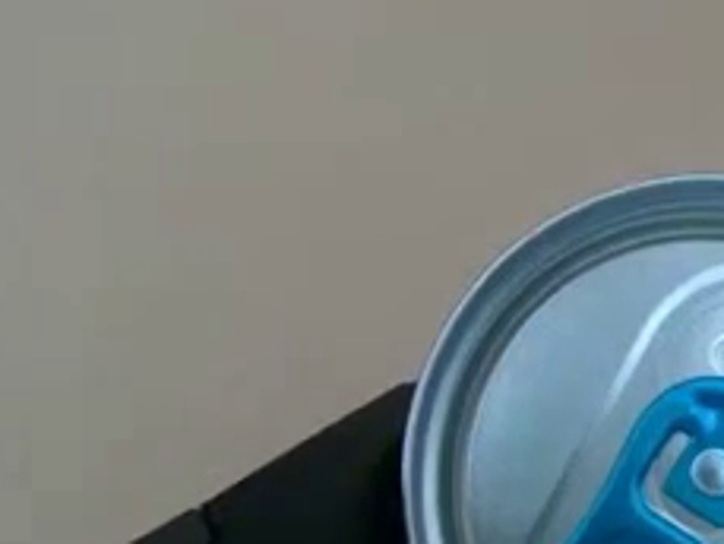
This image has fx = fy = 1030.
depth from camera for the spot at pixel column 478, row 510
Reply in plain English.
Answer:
About 8.4 centimetres from the camera.
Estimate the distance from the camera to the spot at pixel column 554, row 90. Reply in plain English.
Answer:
Close to 24.6 centimetres.
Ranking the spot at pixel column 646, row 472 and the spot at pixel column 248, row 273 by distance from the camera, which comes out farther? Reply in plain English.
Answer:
The spot at pixel column 248, row 273 is further away.
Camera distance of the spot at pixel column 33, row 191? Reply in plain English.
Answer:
I'd say 25.7 centimetres.
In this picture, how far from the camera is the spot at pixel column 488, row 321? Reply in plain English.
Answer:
It's 8.6 centimetres away.
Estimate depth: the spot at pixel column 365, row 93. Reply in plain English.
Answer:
It's roughly 25.4 centimetres from the lens.
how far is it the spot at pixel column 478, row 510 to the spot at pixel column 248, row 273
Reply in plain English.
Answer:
Around 16.6 centimetres, point to point.
